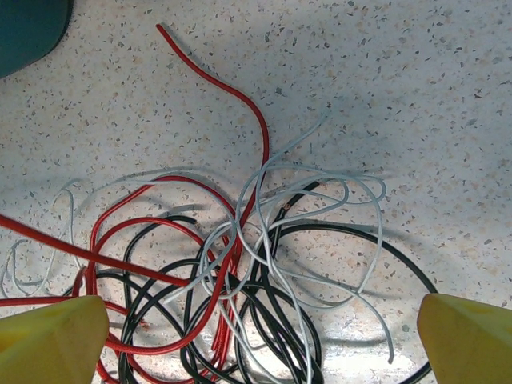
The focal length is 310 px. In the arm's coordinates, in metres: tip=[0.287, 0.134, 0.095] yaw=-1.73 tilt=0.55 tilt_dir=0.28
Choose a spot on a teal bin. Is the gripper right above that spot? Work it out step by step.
Teal bin: at (33, 24)
Spot straight below the gripper: (299, 261)
Gap right in the image ≈ -0.154 m
Gap up in the image ≈ 0.142 m
Image right, in the arm's axes = (cos(yaw), sin(yaw)) = (cos(-1.73), sin(-1.73)) = (-0.159, -0.987)
Image up, in the arm's axes = (-sin(yaw), cos(yaw)) = (0.987, -0.159)
Move = gap right × image right + gap up × image up = -0.154 × (-0.159, -0.987) + 0.142 × (0.987, -0.159) = (0.165, 0.129) m
Goal = tip + move = (0.287, 0.134) + (0.165, 0.129) = (0.452, 0.263) m
Length of the move = √(0.165² + 0.129²) = 0.209 m
Lined up (within 0.02 m)? 0.209 ≥ 0.02, so no
